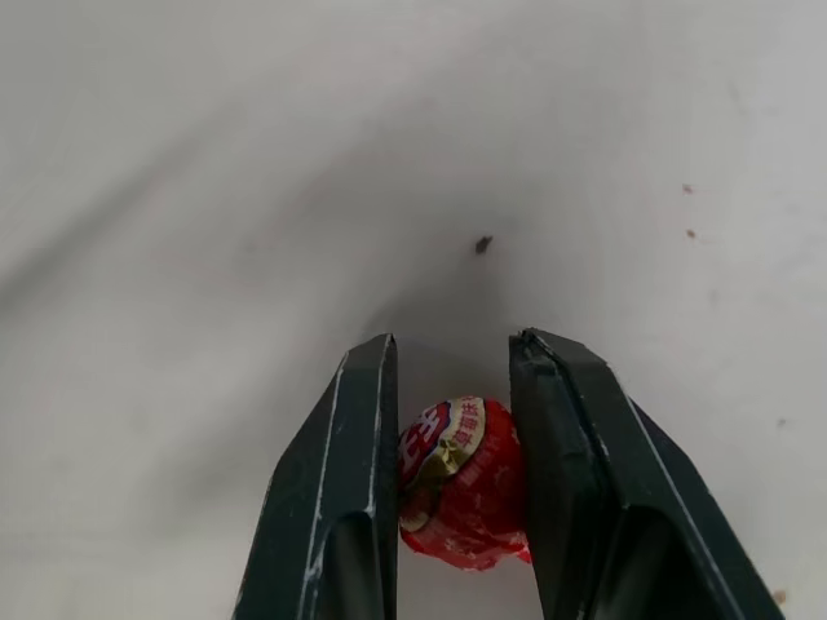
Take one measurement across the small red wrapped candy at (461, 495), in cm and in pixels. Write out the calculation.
True size ≈ 2.9 cm
Opposite edges: (456, 400), (466, 569)
Apparent size = √((466 - 456)² + (569 - 400)²) = 169 px
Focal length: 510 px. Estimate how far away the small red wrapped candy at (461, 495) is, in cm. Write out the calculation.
Distance = focal length · true size / apparent size = 510 · 2.9 / 169 = 8.8 cm
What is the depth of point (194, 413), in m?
0.098
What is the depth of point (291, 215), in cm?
10.6
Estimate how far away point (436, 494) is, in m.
0.080
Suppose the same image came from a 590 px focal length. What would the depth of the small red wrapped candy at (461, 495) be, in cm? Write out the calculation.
Distance = focal length · true size / apparent size = 590 · 2.9 / 169 = 10.1 cm
